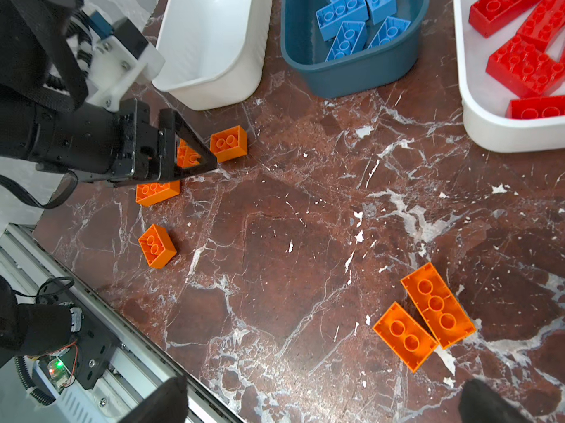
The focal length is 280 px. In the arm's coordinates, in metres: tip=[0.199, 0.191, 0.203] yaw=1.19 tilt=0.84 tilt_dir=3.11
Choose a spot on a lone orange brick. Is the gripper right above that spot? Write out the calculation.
Lone orange brick: pixel (157, 245)
Going straight down, the gripper lands at: (389, 349)
Gap right in the image ≈ -0.294 m
Gap up in the image ≈ 0.119 m
Image right, in the arm's axes = (cos(yaw), sin(yaw)) = (cos(1.19), sin(1.19)) = (0.372, 0.928)
Image up, in the arm's axes = (-sin(yaw), cos(yaw)) = (-0.928, 0.372)
Move = gap right × image right + gap up × image up = -0.294 × (0.372, 0.928) + 0.119 × (-0.928, 0.372) = (-0.220, -0.229) m
New position = tip + move = (0.199, 0.191) + (-0.220, -0.229) = (-0.021, -0.038) m
Distance to move = √((-0.220)² + (-0.229)²) = 0.318 m
Lined up (within 0.02 m)? 0.318 ≥ 0.02, so no
